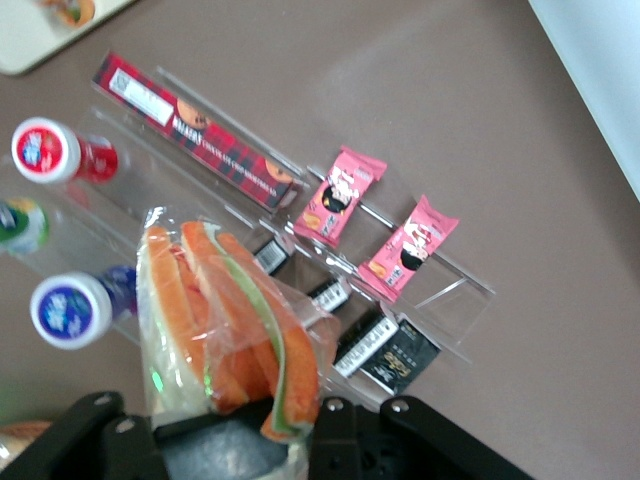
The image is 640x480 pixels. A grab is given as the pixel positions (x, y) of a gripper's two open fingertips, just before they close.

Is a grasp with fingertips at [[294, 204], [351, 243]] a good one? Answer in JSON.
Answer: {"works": false, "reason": "blocked"}

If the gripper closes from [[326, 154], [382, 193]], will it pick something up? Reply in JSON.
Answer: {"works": true}

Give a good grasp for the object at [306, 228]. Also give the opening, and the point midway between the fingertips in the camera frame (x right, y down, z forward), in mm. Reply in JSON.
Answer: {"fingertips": [[321, 163], [371, 202]], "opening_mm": 77, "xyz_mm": [27, -70, 471]}

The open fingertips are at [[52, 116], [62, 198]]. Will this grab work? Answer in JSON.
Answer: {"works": true}

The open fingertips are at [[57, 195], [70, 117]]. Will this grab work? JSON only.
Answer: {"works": true}

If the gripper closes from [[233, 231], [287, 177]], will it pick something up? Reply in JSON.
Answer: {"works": false, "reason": "finger_hits_object"}

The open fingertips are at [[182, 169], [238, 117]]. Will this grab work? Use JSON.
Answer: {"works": true}

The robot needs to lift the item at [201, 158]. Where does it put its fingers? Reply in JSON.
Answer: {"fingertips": [[185, 160], [217, 113]]}

